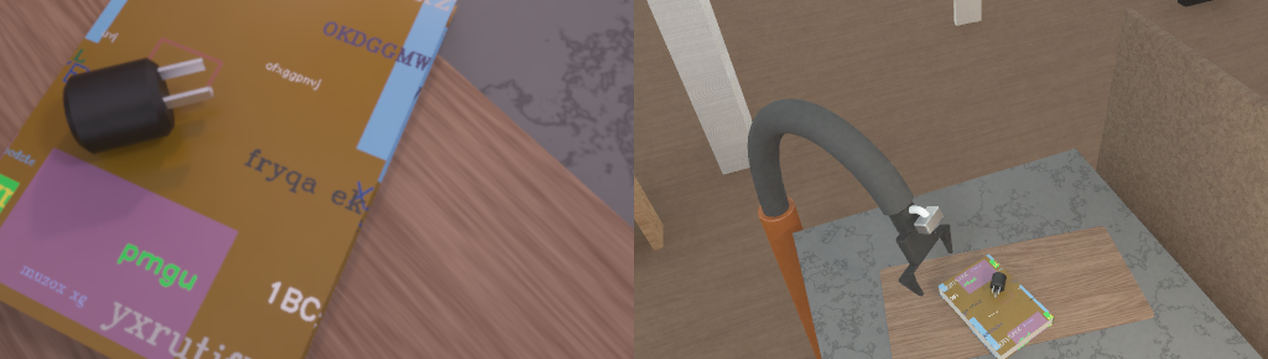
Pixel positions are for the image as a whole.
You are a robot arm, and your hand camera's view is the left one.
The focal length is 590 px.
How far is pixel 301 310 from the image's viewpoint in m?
0.21

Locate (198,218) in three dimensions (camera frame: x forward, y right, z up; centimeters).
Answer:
(22.1, -4.4, -1.4)

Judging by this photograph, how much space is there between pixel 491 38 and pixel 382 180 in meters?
0.09

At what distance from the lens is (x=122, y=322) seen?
0.21 meters

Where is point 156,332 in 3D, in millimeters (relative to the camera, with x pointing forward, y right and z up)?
(208, -56, -53)

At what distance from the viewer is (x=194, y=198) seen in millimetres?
224

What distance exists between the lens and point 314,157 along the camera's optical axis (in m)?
0.23

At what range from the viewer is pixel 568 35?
27.9 centimetres

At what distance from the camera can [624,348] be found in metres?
0.23

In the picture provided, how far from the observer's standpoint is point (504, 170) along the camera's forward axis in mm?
254

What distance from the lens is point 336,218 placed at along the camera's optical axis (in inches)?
8.68

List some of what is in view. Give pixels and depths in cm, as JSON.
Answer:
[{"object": "plug", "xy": [126, 103], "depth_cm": 20.6}, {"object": "book", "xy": [237, 173], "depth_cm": 22.7}]
